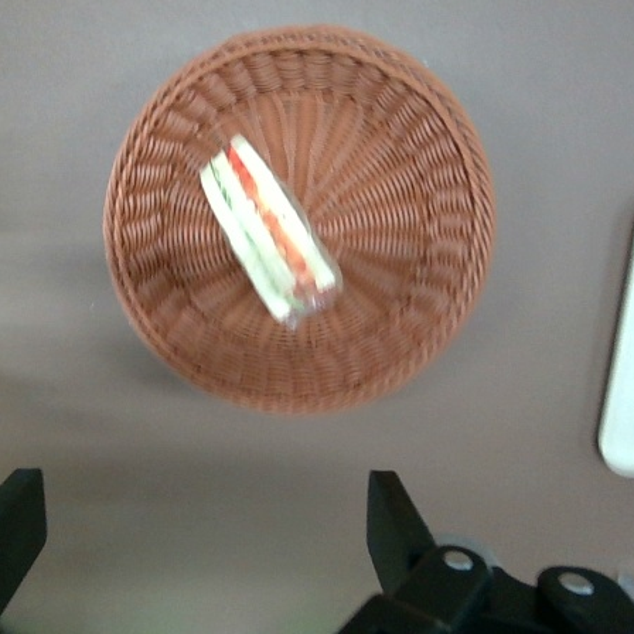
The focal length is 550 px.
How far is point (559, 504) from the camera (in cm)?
53.4
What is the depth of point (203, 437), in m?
0.522
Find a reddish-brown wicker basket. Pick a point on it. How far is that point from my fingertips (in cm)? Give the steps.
Where the fingertips would meet: at (210, 477), depth ≈ 16.3 cm
Reddish-brown wicker basket: at (375, 146), depth ≈ 43.1 cm
Ahead = object depth − fingertip depth = 43.1 − 16.3 = 26.8 cm
Right of the fingertips ≈ 11.0 cm
Down from the fingertips ≈ -17.5 cm
Straight-line distance = √(ahead² + right² + down²) = √(26.8² + 11.0² + (-17.5)²) = 33.8 cm
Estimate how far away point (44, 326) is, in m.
0.494
